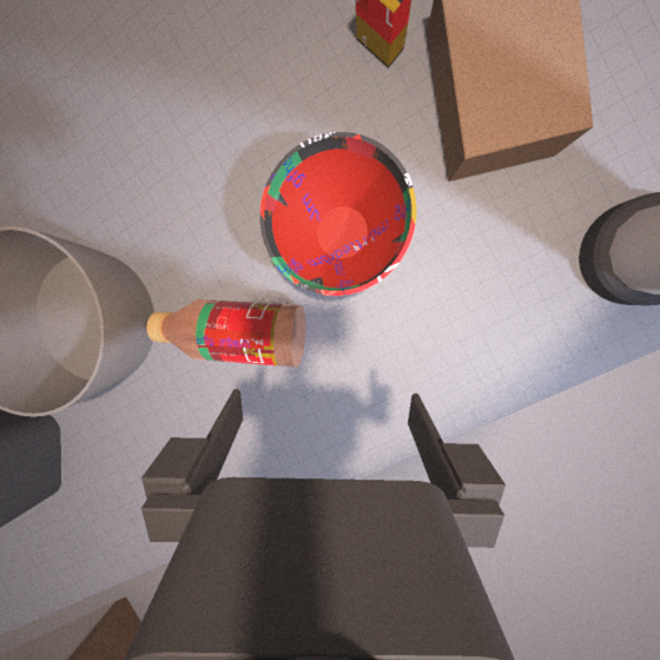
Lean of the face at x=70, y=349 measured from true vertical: 90°
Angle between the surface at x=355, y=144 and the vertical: 16°
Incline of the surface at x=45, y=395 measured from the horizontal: 83°
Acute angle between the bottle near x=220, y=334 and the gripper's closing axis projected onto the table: 1°
